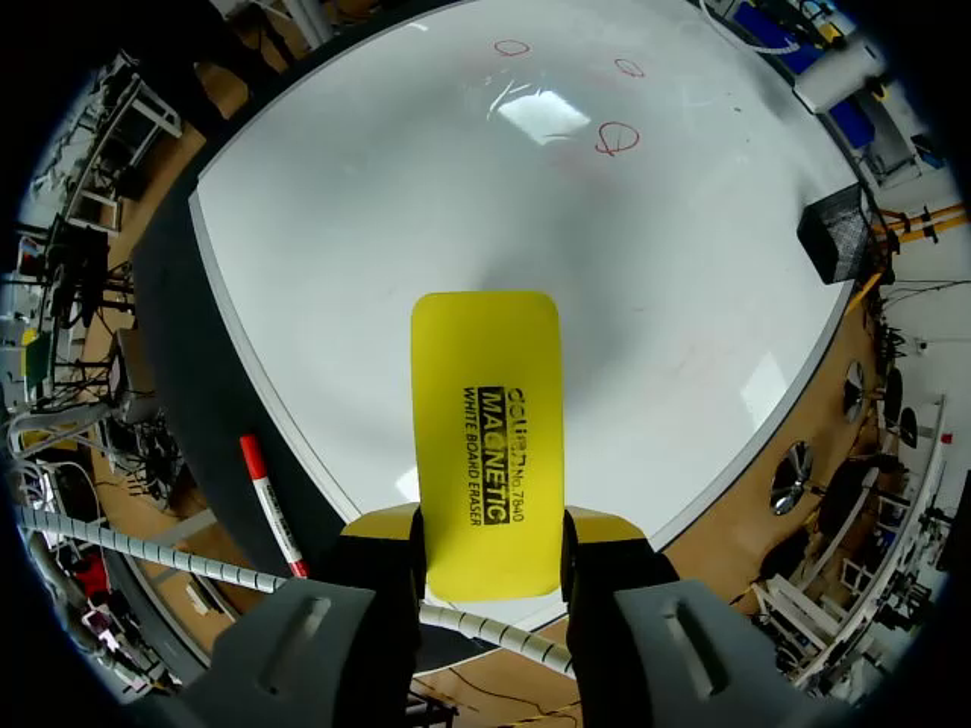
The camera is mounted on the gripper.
Q1. Would a ruler show the yellow eraser near (x=487, y=367) as wider than 6 centimetres? True or false?
A1. false

Q2. What's the distance to the marker from the camera position? (Unit: cm)
A2. It's roughly 20.1 centimetres from the lens.

Q3. Distance of the yellow eraser near (x=487, y=367) relative to the marker near (x=251, y=448)? (Unit: cm)
A3. I'd say 23.3 centimetres.

